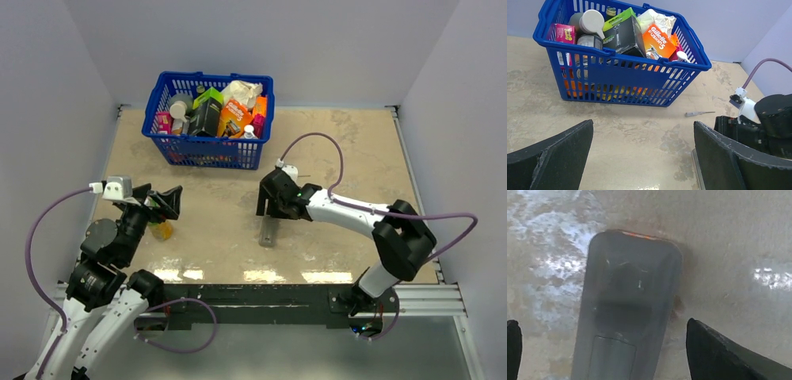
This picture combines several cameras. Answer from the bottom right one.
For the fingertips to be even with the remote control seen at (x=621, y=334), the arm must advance 15 millimeters.
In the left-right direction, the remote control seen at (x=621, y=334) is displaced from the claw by 9 millimeters right.
